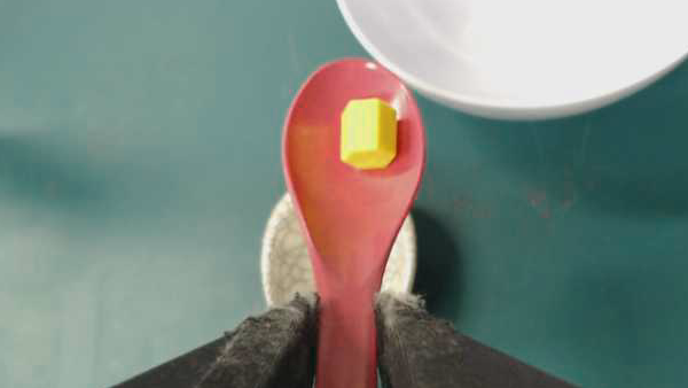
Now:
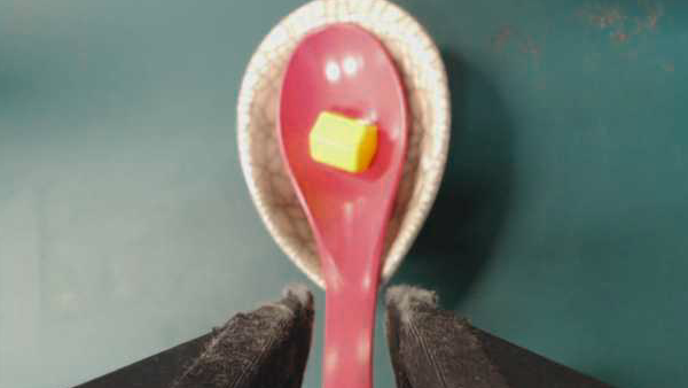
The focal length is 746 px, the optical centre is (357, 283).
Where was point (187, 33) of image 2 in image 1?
[224, 170]
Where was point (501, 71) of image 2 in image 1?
[458, 229]
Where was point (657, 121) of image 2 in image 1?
[566, 279]
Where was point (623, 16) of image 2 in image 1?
[549, 198]
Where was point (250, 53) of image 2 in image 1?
[272, 191]
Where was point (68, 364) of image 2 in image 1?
out of view
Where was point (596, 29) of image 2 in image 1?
[529, 205]
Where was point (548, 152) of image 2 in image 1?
[487, 293]
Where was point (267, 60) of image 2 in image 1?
[286, 209]
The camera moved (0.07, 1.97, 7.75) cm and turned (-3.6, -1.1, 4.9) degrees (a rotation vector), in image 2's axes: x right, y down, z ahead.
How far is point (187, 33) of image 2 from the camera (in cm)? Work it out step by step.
Same point in image 1: (224, 170)
Lens distortion: small
Corrected for the turn = (224, 170) rotated by (3.6, 1.1, -4.9) degrees = (226, 133)
Shift in y = 133 - 33 = 100 px
Pixels from centre = 133 - 283 = -150 px
Depth = (focal length × move down - pixels from centre × move ahead) / shift = (746 × 1.97 - (-150) × 7.75) / 100 = (1469.62 - (-1162.5)) / 100 = 2632.12 / 100 = 26.3 cm
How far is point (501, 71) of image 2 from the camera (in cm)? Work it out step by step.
Same point in image 1: (458, 229)
Lens distortion: small
Corrected for the turn = (458, 229) rotated by (3.6, 1.1, -4.9) degrees = (466, 172)
Shift in y = 172 - 71 = 101 px
Pixels from centre = 172 - 283 = -111 px
Depth = (focal length × move down - pixels from centre × move ahead) / shift = (746 × 1.97 - (-111) × 7.75) / 101 = (1469.62 - (-860.25)) / 101 = 2329.87 / 101 = 23.1 cm
